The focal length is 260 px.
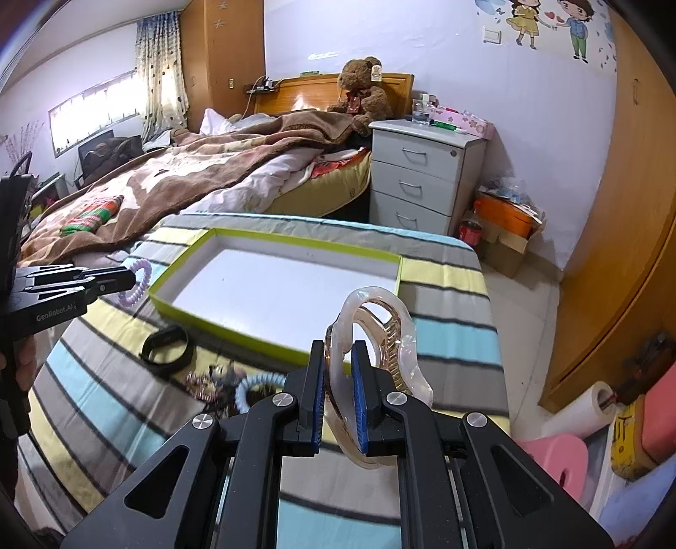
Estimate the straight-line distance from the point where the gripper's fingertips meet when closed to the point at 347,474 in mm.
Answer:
112

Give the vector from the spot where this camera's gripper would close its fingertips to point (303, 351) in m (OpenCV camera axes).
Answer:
(-0.028, 0.021, 0.086)

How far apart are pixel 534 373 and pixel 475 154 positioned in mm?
889

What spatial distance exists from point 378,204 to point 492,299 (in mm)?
659

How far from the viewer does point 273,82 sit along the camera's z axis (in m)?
1.581

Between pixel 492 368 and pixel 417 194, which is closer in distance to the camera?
pixel 492 368

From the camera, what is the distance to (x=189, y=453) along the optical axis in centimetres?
4.7

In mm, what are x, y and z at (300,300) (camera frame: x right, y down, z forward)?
(-40, 19, 291)

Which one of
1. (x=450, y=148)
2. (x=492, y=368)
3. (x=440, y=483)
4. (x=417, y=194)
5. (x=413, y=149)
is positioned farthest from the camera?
(x=417, y=194)

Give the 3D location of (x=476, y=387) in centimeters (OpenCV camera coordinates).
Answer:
(13.2, 9.7, 20.5)

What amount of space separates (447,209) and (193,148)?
1.489 m

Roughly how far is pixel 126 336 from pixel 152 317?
46mm

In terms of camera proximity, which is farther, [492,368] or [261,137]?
[261,137]

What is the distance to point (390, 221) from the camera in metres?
1.131

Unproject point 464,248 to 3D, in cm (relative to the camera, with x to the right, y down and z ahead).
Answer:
(20.0, -5.5, 36.9)

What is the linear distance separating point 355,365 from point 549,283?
1.466 m

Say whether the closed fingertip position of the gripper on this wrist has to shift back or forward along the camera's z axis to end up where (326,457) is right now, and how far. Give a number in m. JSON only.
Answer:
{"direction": "forward", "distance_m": 0.039}

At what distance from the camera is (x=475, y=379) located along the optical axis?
0.212 metres

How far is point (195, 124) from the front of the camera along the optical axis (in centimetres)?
192.0

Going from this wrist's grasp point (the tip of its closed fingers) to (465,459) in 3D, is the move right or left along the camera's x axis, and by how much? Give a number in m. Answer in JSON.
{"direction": "right", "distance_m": 0.034}

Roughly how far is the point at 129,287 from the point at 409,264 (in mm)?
327

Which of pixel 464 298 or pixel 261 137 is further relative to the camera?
pixel 261 137

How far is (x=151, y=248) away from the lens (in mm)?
387

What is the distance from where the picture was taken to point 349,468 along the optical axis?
0.529 ft

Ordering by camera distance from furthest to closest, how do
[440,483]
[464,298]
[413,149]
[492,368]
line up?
[413,149] > [464,298] > [492,368] > [440,483]

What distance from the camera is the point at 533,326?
851 millimetres

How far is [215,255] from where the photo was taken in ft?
1.166
